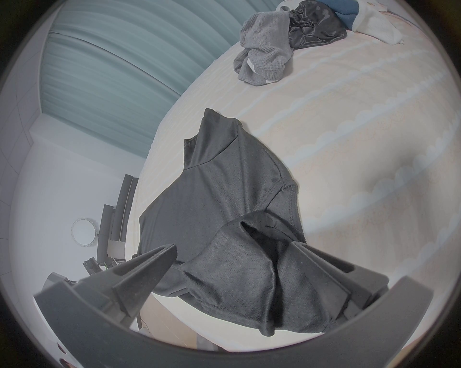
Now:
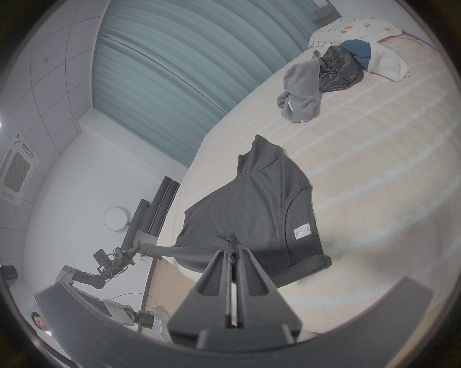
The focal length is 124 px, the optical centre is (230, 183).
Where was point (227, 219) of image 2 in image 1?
[178, 233]
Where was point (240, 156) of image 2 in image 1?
[186, 141]
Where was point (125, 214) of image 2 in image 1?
[92, 225]
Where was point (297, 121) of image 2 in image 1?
[262, 83]
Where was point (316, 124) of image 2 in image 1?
[290, 83]
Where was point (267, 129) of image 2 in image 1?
[221, 101]
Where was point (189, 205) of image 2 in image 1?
[142, 210]
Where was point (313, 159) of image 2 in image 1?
[294, 133]
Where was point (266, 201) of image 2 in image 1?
[222, 209]
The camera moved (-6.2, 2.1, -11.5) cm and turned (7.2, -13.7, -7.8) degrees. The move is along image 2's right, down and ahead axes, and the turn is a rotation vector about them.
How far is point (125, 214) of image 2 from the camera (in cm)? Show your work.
Same point in image 1: (92, 225)
Lens distortion: too large to triangulate
Depth by eye ≈ 186.4 cm
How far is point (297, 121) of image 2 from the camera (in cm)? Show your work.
Same point in image 1: (262, 83)
Lens distortion: too large to triangulate
Depth by eye ≈ 32.6 cm
